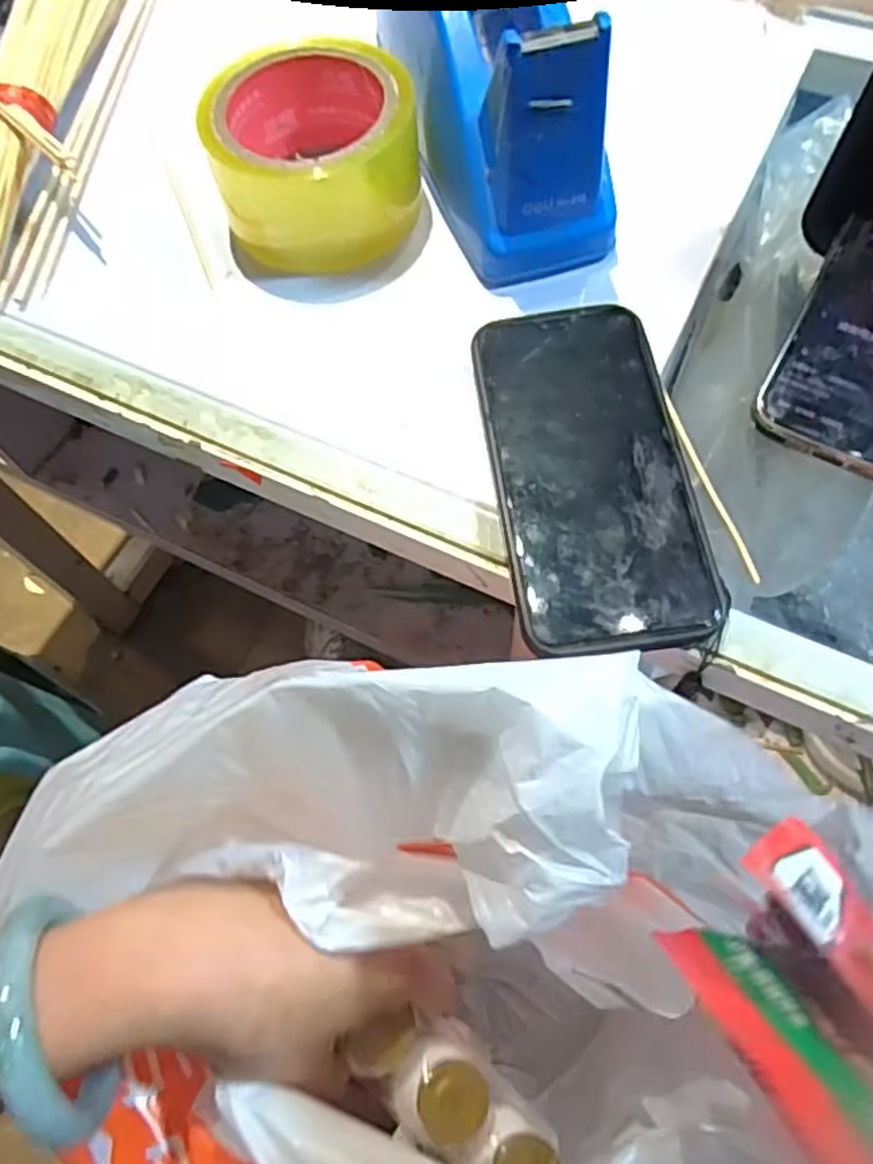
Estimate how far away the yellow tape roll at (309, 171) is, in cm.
38.5
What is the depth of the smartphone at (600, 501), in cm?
32.0
